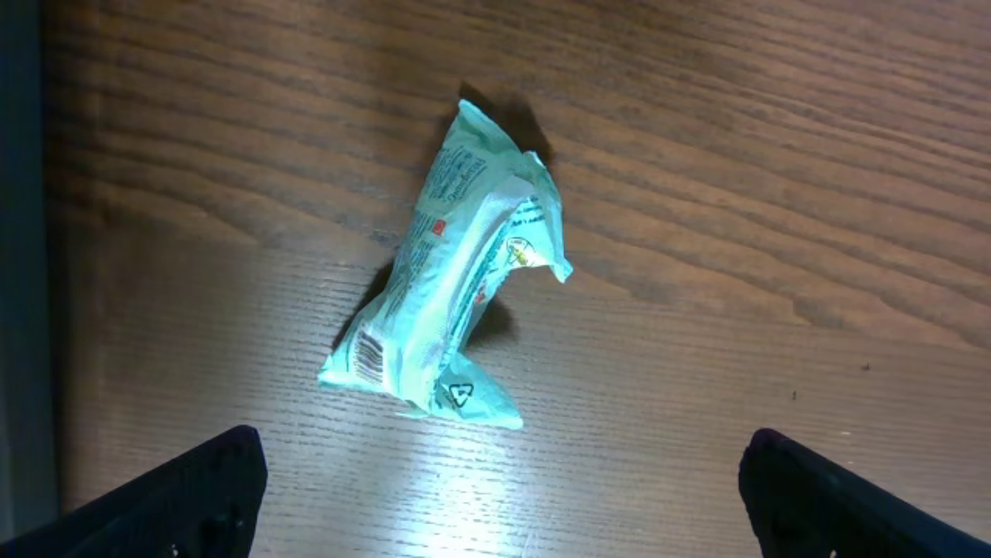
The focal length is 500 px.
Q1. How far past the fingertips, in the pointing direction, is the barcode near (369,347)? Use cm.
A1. Estimated 8.2 cm.

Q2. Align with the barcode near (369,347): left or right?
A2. Looks like left.

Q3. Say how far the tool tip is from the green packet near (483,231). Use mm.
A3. It measures 88 mm.

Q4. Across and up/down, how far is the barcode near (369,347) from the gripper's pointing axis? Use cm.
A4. Move the gripper 4.7 cm left and 3.0 cm down.

